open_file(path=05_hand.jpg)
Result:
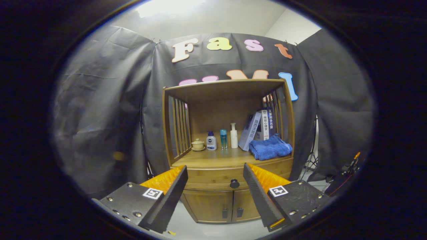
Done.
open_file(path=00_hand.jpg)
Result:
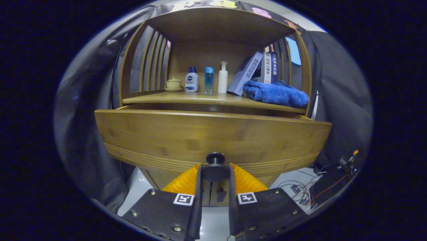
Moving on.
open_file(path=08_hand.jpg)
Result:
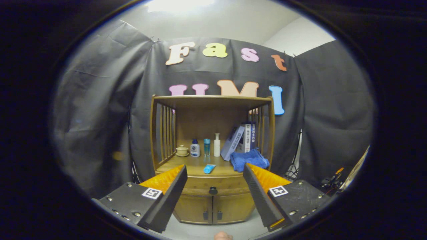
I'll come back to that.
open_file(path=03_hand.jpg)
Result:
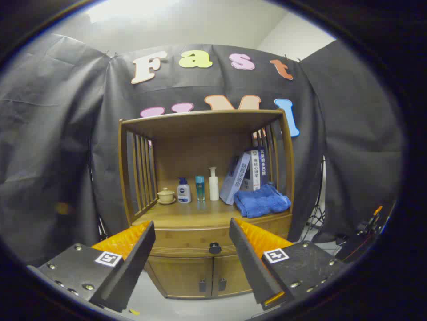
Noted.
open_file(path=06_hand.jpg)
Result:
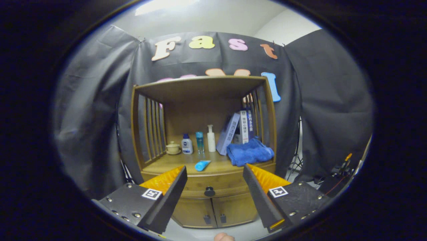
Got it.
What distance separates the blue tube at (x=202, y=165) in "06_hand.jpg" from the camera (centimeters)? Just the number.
36.5
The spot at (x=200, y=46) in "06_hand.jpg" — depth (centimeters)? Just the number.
72.4
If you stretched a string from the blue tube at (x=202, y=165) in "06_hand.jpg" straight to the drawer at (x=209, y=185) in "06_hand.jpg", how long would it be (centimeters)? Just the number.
8.8
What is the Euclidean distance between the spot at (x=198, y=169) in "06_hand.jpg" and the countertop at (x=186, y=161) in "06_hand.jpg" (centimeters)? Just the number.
14.7
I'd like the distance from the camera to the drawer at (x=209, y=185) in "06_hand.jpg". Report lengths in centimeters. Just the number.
33.1
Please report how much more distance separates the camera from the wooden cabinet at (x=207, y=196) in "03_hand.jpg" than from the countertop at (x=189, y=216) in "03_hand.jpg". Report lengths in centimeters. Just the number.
25.9
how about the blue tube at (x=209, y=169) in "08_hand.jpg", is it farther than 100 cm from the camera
Nope
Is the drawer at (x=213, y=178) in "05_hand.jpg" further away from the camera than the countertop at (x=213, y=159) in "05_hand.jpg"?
Nope
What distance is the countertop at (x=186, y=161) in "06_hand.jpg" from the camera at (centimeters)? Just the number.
48.0
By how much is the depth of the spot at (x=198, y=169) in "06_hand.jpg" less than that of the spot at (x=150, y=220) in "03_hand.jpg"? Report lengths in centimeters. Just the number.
6.4
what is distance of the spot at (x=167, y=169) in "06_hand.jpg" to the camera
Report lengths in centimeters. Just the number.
37.2
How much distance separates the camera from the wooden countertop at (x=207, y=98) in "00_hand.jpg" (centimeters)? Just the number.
22.5
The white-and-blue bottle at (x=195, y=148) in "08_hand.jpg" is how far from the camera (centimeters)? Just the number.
67.8
